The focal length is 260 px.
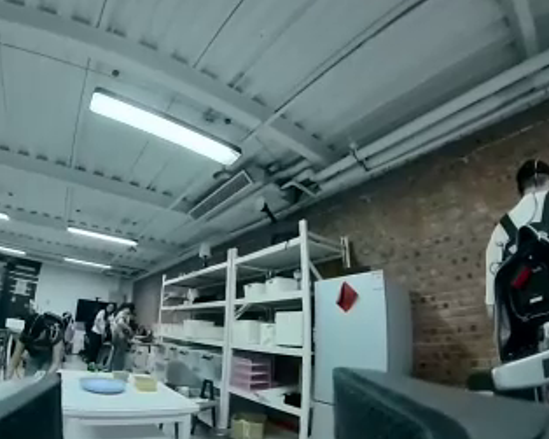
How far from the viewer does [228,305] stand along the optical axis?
2.64 metres

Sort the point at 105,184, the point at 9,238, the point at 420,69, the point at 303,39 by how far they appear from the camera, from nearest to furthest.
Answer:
the point at 303,39 < the point at 420,69 < the point at 105,184 < the point at 9,238

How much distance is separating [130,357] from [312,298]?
3911 millimetres

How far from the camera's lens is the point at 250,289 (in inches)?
102.07

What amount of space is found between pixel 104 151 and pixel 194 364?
270.0 centimetres

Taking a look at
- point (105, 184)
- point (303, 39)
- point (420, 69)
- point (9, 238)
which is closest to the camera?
point (303, 39)

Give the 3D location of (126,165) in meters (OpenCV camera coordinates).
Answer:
(-1.724, -0.687, 2.796)

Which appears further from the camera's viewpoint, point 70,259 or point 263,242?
point 70,259

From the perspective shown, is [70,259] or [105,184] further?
[70,259]

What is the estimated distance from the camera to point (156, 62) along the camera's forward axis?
5.178ft

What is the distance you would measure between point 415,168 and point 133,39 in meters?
2.50

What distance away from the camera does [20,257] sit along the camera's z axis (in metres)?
3.48

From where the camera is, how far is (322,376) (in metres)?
1.72

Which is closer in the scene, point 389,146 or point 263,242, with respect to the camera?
point 389,146

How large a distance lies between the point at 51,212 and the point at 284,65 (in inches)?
179.84

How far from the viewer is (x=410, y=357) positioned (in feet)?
6.00

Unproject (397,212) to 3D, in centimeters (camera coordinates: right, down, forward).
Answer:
(111.0, -7.2, 238.9)

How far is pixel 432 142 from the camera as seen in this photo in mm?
2113

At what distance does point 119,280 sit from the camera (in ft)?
15.62

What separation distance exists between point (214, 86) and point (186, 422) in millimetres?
2170

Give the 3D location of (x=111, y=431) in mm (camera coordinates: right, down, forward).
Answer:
(-748, 1058, 892)

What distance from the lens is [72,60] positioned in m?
1.49

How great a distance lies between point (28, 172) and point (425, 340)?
4.35 metres
